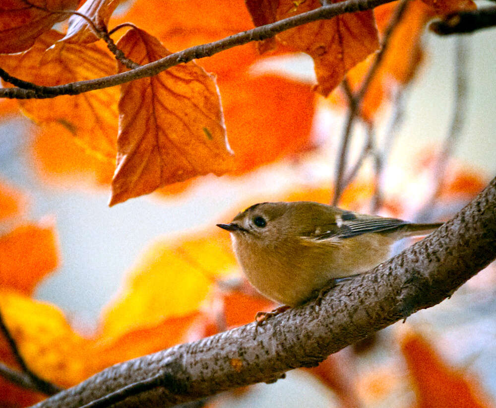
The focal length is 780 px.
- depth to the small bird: 33 cm.
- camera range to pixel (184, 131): 27 cm.
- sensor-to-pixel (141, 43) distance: 27 cm.
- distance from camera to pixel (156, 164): 27 cm.
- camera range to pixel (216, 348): 28 cm.
